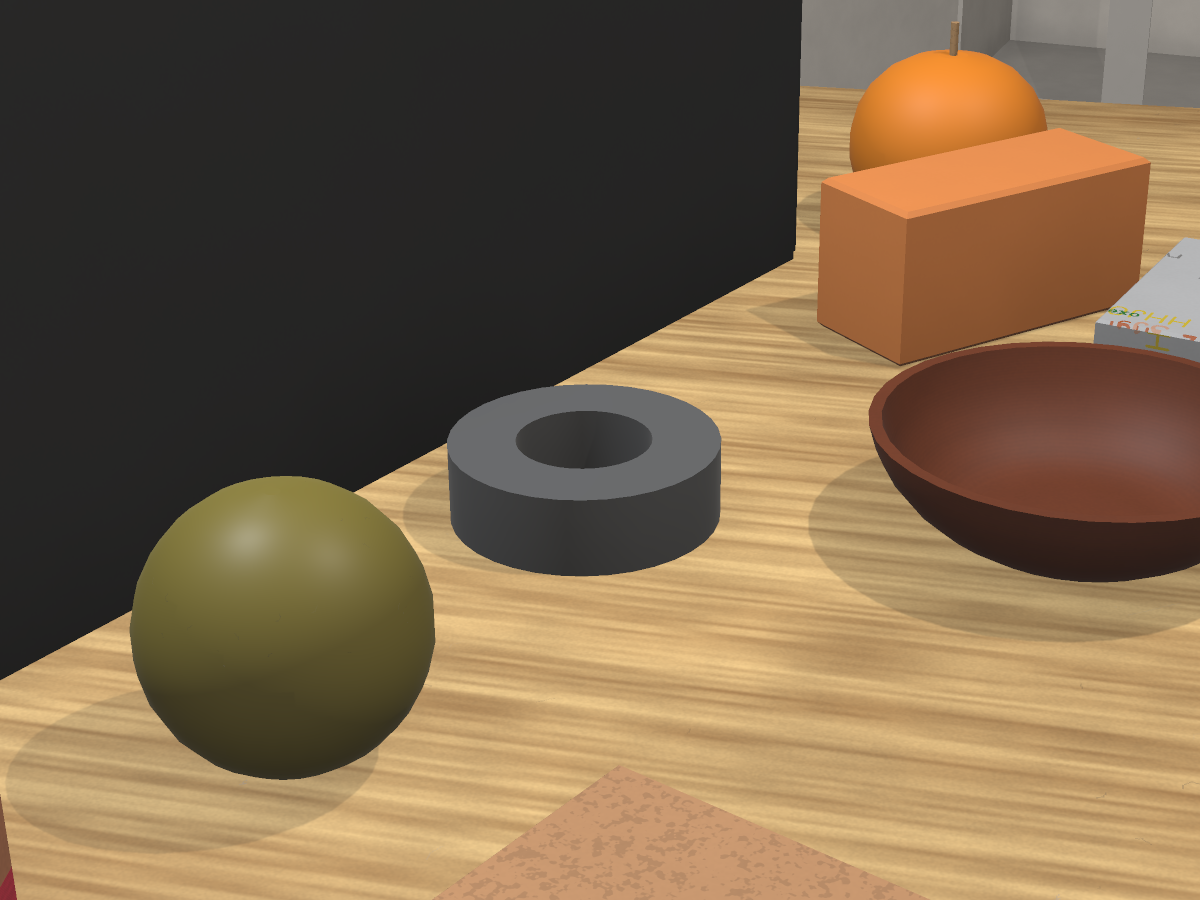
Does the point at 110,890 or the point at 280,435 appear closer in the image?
the point at 110,890

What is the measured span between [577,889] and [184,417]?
217 millimetres

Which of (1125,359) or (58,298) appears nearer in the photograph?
(58,298)

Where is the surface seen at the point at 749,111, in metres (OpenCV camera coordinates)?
(0.043, -0.098, 0.619)

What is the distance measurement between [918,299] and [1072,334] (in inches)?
2.16

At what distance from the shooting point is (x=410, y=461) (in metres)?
0.532

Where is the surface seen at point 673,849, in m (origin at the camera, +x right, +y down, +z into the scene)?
(0.010, 0.053, 0.284)

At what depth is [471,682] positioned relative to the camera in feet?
1.435

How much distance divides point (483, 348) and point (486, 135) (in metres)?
0.055

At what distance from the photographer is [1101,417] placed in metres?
0.519

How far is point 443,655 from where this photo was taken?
447 mm

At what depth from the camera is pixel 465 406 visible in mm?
545

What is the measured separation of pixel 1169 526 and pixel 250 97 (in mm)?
213

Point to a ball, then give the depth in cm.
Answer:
[282, 627], 37.4 cm

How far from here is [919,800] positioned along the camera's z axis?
397 millimetres

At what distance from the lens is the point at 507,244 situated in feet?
1.778

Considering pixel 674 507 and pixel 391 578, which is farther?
pixel 674 507

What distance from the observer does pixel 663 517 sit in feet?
1.566
